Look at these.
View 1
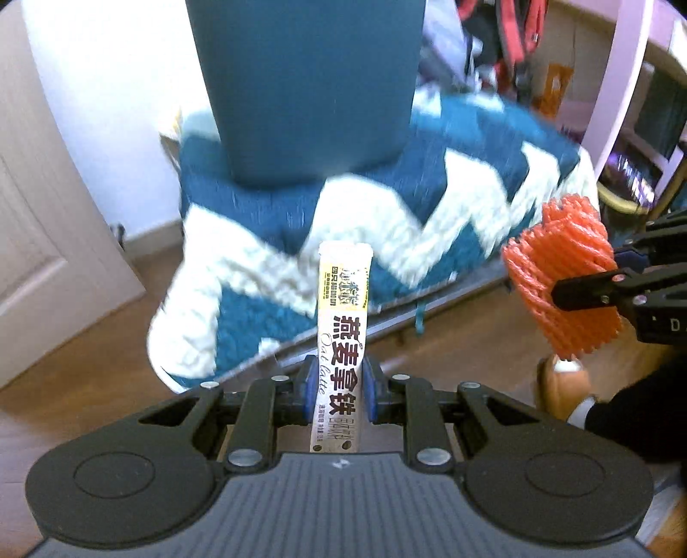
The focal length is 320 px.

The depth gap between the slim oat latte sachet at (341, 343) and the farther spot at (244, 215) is 14.7 cm.
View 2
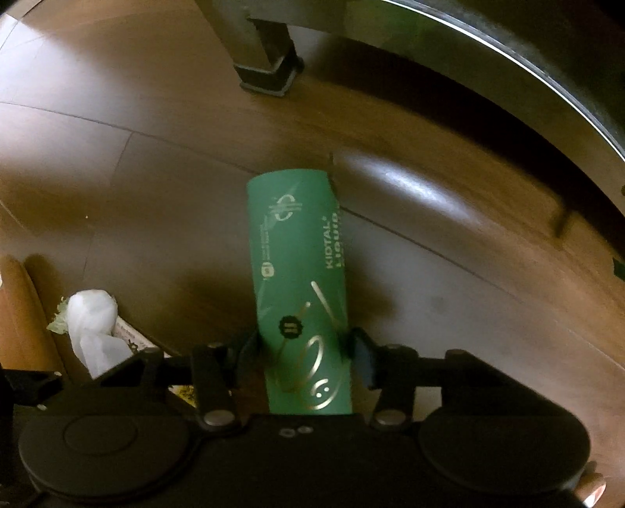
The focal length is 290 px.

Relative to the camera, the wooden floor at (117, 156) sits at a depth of 19.5 cm.
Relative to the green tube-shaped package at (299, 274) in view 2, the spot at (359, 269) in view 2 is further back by 6.1 cm.
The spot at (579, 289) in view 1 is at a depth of 13.0 cm.
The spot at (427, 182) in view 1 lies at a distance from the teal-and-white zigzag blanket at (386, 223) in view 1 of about 6.2 cm.
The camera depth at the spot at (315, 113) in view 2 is 17.8 cm.
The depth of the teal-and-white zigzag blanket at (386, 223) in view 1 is 31.4 cm.
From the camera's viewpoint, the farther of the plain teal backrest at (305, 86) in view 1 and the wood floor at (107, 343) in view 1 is the wood floor.
